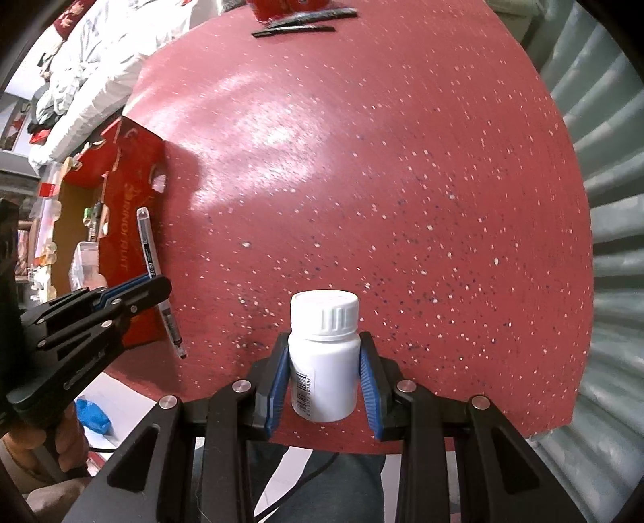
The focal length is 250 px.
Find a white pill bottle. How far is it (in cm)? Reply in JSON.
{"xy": [324, 354], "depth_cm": 9.4}
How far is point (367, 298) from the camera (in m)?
0.21
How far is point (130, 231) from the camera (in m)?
0.23
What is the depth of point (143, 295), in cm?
13.2
